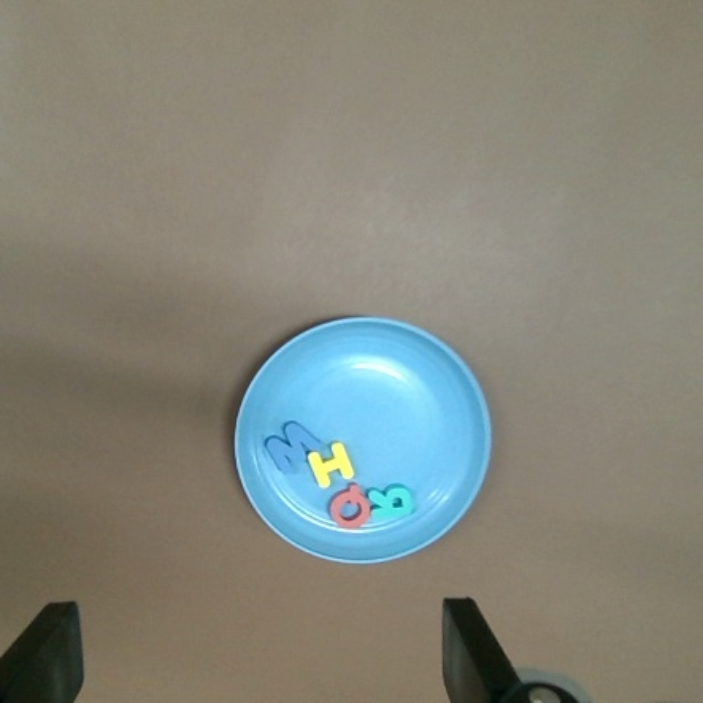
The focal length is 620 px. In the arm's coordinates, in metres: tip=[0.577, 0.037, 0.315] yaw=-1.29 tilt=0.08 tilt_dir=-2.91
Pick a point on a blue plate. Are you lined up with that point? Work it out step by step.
Blue plate: pixel (365, 421)
Spot straight below the gripper: (287, 380)
Error right in the image ~ 0.062 m
Error up in the image ~ -0.034 m
Image right, in the arm's axes = (cos(yaw), sin(yaw)) = (cos(-1.29), sin(-1.29)) = (0.277, -0.961)
Image up, in the arm's axes = (-sin(yaw), cos(yaw)) = (0.961, 0.277)
Move = error right * image right + error up * image up = 0.062 * (0.277, -0.961) + (-0.034) * (0.961, 0.277) = (-0.015, -0.069) m
Target = tip + move = (0.577, 0.037) + (-0.015, -0.069) = (0.562, -0.032) m
Length of the move = sqrt((-0.015)**2 + (-0.069)**2) = 0.071 m
Lined up (within 0.02 m)? 0.071 >= 0.02, so no
